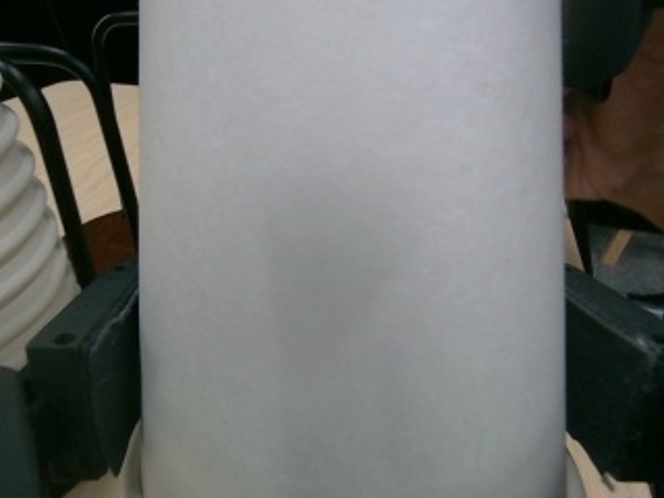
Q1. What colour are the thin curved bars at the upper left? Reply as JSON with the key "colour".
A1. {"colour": "black"}

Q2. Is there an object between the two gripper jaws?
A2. Yes, there is a large pale object between the jaws.

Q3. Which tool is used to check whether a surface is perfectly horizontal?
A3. A spirit level

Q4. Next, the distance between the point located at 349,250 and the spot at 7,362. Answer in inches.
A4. 5.0 in

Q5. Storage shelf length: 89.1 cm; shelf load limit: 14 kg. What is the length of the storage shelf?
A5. 89.1 cm

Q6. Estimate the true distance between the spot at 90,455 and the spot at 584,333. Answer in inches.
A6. 3.0 in

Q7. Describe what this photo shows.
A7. A large, smooth, whitish object fills the middle of the view, with a dark gripper jaw on each side. A ribbed white object and some thin curved bars are on the left, with a light wooden surface behind them. Part of what looks like a person's skin is visible on the right.

